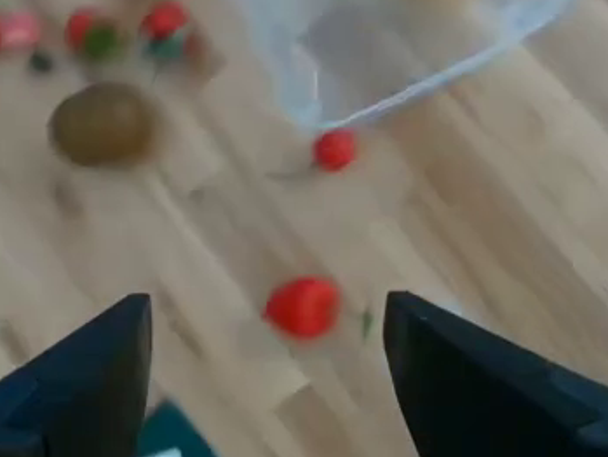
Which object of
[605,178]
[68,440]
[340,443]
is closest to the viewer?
[68,440]

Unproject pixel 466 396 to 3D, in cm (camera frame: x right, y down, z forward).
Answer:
(2.2, 2.3, 8.3)

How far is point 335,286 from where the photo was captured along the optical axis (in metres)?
0.369

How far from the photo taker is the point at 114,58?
37.8 centimetres

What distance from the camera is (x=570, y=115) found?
0.351 m

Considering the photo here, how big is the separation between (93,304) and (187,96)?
163 millimetres

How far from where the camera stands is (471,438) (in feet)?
0.268

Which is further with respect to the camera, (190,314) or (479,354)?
(190,314)

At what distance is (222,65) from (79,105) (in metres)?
0.097

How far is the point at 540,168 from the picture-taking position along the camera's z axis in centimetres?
35.5

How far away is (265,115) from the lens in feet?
1.214

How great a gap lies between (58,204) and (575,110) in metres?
0.340

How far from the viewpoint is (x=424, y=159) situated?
14.27 inches

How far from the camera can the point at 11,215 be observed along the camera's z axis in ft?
1.305

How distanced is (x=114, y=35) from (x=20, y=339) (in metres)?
0.234

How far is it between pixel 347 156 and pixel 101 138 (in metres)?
0.154

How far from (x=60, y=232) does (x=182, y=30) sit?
0.556 ft

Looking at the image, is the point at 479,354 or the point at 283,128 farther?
the point at 283,128

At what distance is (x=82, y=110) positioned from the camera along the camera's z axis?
341mm

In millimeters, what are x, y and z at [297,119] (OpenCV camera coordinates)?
(-6, -70, 368)

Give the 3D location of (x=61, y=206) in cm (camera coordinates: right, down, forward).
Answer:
(-17.6, -1.6, 39.2)

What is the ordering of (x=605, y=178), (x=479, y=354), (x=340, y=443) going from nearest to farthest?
(x=479, y=354), (x=605, y=178), (x=340, y=443)

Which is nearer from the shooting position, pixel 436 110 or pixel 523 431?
pixel 523 431
